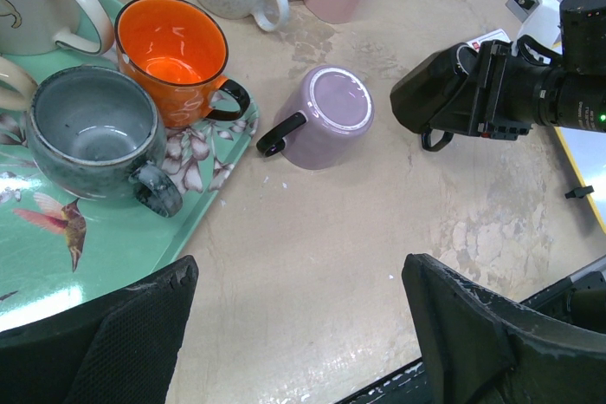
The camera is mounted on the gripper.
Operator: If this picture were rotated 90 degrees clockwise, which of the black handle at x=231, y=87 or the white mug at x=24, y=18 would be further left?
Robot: the black handle
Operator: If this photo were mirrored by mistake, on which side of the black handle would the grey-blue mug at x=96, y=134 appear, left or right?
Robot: right
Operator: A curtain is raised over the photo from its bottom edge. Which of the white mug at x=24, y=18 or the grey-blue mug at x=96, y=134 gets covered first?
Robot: the grey-blue mug
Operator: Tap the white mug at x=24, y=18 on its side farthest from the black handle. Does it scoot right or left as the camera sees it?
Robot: right
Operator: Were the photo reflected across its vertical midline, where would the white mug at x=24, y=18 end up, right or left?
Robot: right
